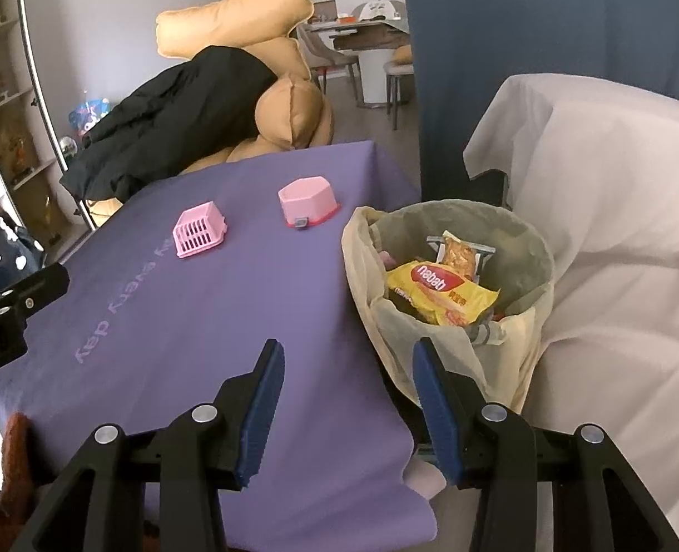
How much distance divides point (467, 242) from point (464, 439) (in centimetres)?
37.5

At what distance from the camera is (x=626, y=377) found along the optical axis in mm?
238

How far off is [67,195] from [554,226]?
2330 mm

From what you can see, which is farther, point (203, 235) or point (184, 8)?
point (184, 8)

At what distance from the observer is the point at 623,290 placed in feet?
1.004

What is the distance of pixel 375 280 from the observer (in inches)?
11.55

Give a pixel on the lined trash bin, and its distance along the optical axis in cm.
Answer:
(536, 311), 25.6 cm

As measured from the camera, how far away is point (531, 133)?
1.172ft

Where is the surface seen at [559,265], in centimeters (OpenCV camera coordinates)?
(24.7, -1.0, 32.9)

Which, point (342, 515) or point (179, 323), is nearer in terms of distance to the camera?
point (342, 515)

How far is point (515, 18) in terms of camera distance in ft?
1.271

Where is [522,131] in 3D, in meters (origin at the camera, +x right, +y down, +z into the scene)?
(0.251, -0.197, 0.394)

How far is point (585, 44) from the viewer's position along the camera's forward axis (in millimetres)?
372

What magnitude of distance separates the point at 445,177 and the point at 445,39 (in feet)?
0.872

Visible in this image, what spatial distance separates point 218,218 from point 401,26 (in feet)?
7.963

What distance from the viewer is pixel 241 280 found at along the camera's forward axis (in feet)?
1.071

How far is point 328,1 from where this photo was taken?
11.586ft

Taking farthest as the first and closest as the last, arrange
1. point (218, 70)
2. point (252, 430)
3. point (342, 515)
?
point (218, 70)
point (342, 515)
point (252, 430)
